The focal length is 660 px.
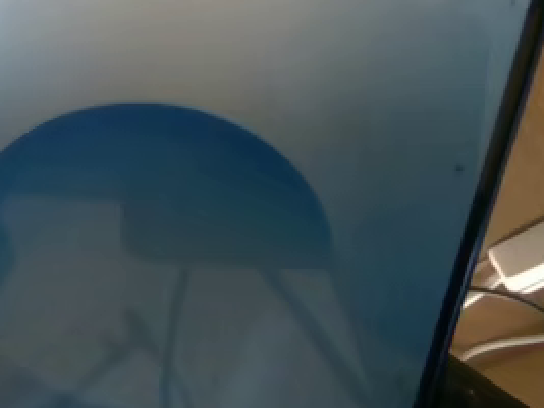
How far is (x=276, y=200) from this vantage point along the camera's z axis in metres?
0.073

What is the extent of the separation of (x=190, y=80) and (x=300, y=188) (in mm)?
17

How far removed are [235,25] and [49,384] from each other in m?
0.052

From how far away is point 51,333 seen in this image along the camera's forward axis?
0.258 feet

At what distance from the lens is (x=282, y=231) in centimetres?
7.5

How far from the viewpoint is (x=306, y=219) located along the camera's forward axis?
7.5cm

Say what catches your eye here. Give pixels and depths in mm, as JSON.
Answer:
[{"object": "phone", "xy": [159, 86], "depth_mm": 65}]

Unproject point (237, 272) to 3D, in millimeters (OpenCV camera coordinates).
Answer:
(-4, 8, 77)

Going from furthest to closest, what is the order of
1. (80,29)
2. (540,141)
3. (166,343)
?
(540,141), (166,343), (80,29)

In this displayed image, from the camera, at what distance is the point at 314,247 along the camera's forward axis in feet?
0.252

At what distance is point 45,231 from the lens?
71mm

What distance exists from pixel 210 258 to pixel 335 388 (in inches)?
1.01

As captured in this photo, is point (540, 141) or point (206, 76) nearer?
point (206, 76)

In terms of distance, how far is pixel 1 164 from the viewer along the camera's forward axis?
6.6 cm

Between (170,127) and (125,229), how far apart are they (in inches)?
0.52

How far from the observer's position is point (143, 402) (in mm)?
86

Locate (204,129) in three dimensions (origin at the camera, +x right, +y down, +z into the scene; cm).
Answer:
(-0.7, -0.8, 6.8)

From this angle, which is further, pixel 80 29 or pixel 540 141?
pixel 540 141
